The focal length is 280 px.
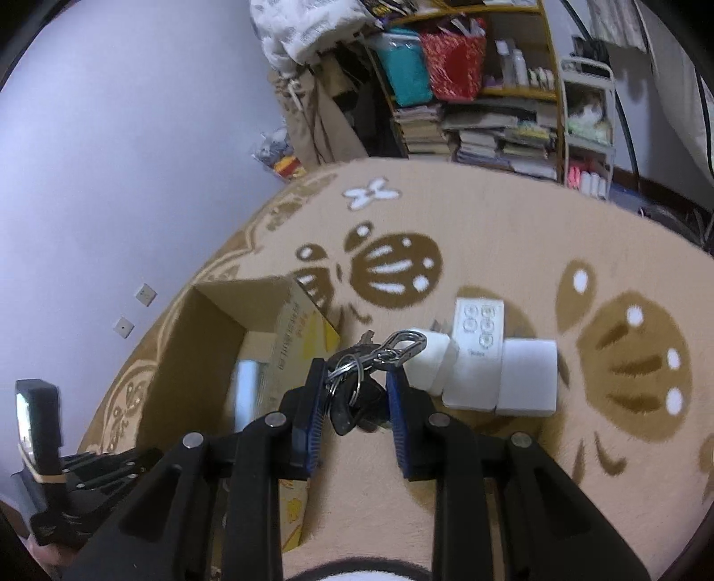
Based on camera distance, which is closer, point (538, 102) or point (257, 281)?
point (257, 281)

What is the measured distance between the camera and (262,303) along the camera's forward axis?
26.8cm

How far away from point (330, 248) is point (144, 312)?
1.178 m

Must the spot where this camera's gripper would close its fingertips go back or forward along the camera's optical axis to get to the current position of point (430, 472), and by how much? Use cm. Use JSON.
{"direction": "back", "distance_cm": 6.6}

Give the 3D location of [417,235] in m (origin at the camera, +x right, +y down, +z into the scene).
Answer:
(0.080, -0.078, 0.339)

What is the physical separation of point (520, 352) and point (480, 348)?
0.122 feet

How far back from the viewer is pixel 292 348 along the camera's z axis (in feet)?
0.688

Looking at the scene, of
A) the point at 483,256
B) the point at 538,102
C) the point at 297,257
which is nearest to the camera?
the point at 483,256

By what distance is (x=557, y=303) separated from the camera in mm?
222

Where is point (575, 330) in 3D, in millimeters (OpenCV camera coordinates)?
(209, 32, 198)

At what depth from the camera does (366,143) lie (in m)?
1.113

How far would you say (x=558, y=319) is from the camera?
8.37 inches

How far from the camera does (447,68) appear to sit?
0.610 meters

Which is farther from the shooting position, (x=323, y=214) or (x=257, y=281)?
(x=323, y=214)

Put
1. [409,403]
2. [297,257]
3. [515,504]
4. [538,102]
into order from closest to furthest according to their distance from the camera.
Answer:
[515,504] → [409,403] → [297,257] → [538,102]

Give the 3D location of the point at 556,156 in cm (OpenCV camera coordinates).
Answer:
(73.6, -51.4, 71.1)

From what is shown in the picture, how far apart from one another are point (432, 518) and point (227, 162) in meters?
1.397

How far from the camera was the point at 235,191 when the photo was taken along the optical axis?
3.844ft

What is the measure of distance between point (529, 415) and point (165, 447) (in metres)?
0.346

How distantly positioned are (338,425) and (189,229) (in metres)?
1.289

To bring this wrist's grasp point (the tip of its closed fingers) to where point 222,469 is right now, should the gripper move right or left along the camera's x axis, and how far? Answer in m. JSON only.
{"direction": "left", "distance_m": 0.040}

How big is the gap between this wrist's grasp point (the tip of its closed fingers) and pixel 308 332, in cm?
11.4

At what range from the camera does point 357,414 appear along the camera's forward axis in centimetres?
10.9

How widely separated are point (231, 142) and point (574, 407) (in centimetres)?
143.5

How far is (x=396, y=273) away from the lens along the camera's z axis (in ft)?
1.038

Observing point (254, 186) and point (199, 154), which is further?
point (254, 186)

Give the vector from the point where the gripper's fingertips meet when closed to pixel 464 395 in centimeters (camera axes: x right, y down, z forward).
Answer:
(9.0, 4.5, 7.8)
